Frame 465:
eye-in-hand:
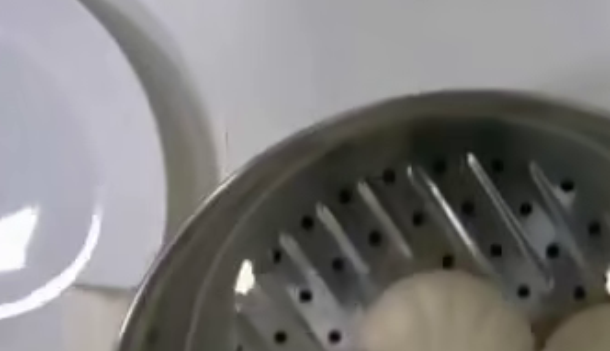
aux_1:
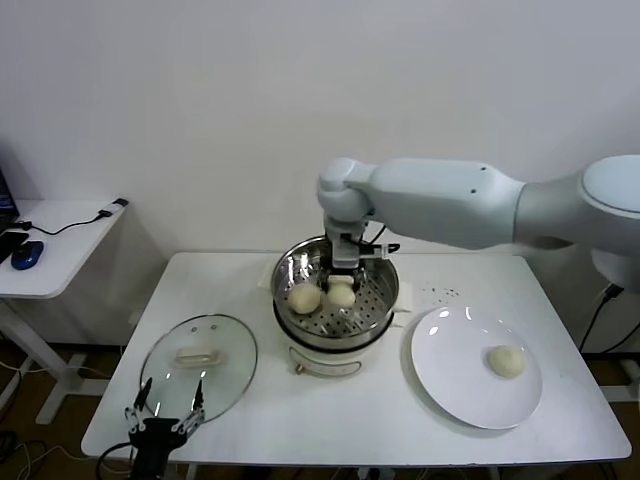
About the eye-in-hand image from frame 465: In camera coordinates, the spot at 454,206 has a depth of 287 millimeters.
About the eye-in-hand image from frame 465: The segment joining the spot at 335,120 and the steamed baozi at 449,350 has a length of 93 millimeters.
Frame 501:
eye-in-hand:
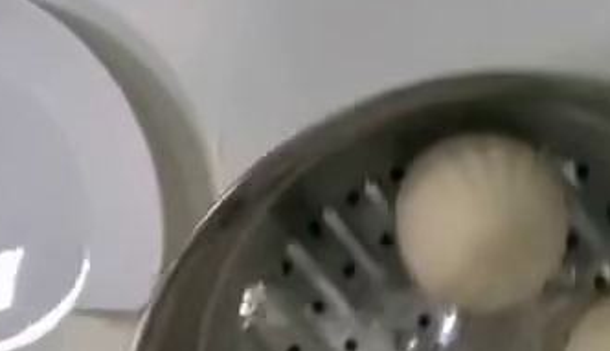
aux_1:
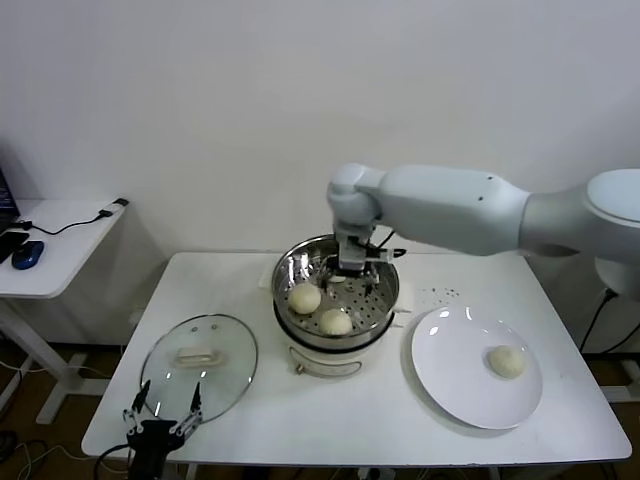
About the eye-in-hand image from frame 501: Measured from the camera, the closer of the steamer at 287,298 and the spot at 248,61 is the steamer at 287,298.
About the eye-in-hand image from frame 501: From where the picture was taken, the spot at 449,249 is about 232 millimeters away.
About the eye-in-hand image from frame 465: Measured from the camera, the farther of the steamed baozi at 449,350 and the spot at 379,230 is the spot at 379,230.
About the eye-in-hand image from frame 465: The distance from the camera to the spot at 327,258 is 300 millimeters.
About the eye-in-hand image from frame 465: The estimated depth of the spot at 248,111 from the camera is 451 millimeters.
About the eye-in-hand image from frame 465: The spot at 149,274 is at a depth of 235 millimeters.
